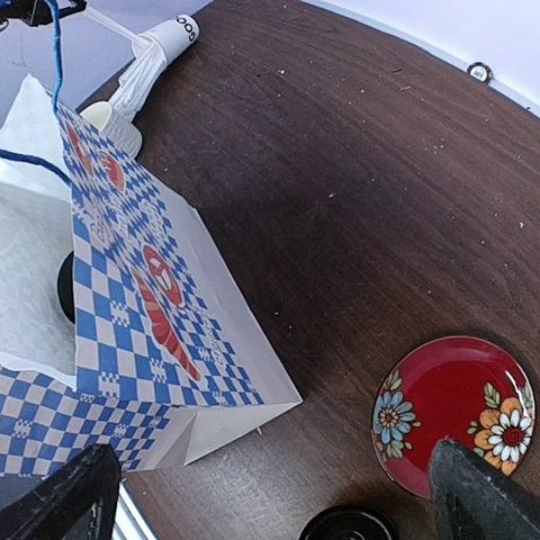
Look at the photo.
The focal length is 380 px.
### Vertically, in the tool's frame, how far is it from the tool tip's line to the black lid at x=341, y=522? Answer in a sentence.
Viewed through the wrist-mounted camera, the black lid at x=341, y=522 is displaced vertically from the gripper's boresight by 0.229 meters down.

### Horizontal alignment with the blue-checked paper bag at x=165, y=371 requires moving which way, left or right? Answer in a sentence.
Relative to the end effector, the blue-checked paper bag at x=165, y=371 falls on the left.

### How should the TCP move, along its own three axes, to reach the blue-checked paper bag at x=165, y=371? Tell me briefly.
Go 0.052 meters left, 0.032 meters down and 0.081 meters forward.

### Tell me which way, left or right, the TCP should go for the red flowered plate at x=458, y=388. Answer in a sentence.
Aligning the TCP with the red flowered plate at x=458, y=388 requires a shift to the right.

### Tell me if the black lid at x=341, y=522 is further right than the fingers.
Yes

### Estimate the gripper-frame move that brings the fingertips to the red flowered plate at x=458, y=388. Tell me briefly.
Move 0.177 meters right, 0.144 meters down and 0.182 meters forward.

